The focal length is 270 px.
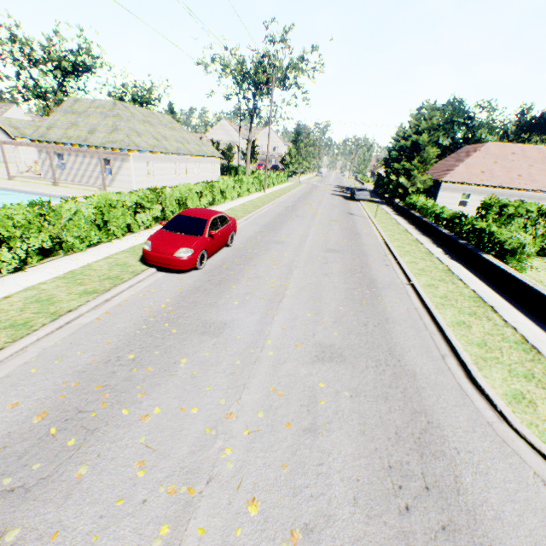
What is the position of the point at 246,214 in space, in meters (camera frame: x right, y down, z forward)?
(-1.83, -4.10, 19.17)

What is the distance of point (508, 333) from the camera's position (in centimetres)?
732

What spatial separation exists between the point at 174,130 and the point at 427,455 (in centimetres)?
3969

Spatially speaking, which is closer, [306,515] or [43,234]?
[306,515]

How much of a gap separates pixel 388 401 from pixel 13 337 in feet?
24.0

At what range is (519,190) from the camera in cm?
2700

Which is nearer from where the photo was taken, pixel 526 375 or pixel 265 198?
pixel 526 375

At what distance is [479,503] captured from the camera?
348 cm

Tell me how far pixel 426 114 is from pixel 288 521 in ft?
116

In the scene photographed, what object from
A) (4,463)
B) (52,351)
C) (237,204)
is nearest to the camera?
(4,463)

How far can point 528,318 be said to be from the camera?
8281 mm

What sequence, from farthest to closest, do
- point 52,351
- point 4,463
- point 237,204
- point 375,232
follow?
point 237,204 > point 375,232 > point 52,351 > point 4,463

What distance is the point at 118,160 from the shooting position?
80.8 ft

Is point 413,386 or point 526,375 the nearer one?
point 413,386

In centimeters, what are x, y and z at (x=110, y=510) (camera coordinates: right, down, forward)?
(-183, 267, 307)

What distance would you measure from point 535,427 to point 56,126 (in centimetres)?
3711

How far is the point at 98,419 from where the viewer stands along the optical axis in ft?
13.4

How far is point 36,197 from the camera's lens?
20688 mm

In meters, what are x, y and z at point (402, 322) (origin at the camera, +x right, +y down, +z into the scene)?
(3.60, 1.37, 7.60)

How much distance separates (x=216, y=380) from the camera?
196 inches

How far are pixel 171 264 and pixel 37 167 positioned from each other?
4086cm

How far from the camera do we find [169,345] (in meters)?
5.78

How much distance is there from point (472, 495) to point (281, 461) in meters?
2.52
